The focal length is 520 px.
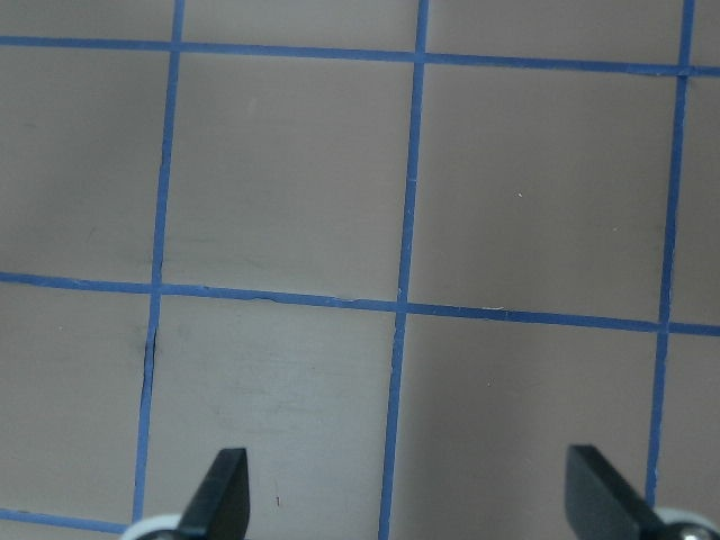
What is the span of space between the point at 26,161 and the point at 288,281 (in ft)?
0.96

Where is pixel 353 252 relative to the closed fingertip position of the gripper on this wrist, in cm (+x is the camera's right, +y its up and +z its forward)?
(-2.2, 7.4, 33.8)

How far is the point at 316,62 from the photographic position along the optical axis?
504 millimetres

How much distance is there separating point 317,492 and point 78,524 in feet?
0.79

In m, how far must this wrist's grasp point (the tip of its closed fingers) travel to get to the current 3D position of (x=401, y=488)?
0.36

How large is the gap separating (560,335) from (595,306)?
0.04m

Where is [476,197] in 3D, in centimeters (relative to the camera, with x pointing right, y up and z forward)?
(10.6, 6.8, 49.2)

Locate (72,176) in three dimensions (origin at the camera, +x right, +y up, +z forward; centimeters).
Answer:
(-29.1, 9.3, 51.8)

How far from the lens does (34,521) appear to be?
51.3 centimetres

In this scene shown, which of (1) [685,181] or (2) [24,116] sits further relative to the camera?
(2) [24,116]

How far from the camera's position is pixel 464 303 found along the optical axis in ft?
1.61

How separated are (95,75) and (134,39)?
5.3 centimetres

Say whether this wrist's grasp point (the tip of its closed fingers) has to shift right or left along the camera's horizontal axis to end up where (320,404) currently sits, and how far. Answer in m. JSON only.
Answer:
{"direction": "left", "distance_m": 0.055}

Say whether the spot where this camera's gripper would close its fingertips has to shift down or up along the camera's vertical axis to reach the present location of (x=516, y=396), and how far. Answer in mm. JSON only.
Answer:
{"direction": "down", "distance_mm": 60}

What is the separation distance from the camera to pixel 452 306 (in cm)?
49.1

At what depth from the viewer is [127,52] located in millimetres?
517

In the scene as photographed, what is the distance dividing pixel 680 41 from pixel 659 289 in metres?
0.23

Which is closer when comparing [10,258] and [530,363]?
[530,363]

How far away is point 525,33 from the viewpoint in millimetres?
492

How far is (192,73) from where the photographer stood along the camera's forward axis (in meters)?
0.51

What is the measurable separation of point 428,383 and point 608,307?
181mm

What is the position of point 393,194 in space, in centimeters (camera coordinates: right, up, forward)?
(2.7, 7.2, 49.7)

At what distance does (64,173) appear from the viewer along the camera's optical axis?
519 mm

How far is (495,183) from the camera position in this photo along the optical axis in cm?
49.1

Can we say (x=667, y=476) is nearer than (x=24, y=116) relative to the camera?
Yes
